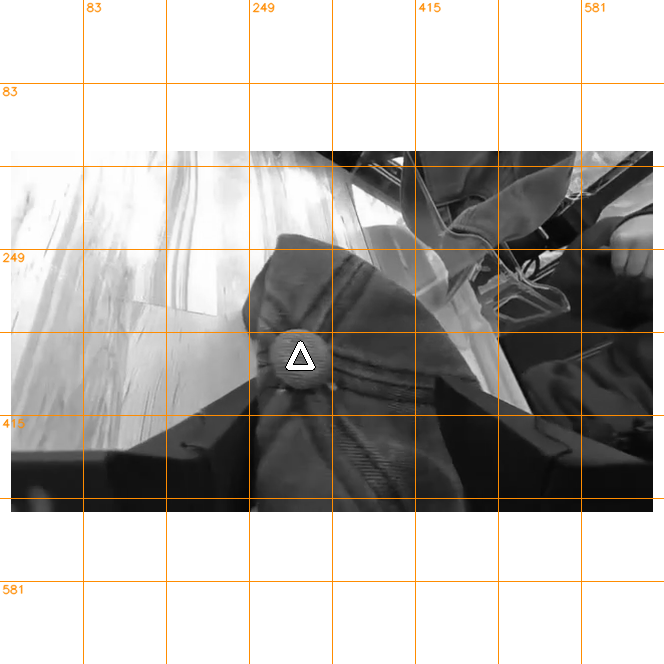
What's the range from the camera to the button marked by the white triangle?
From the viewpoint of this photo, the button marked by the white triangle is 8.8cm away.
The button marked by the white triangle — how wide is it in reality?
In reality, the button marked by the white triangle is 1.7cm wide.
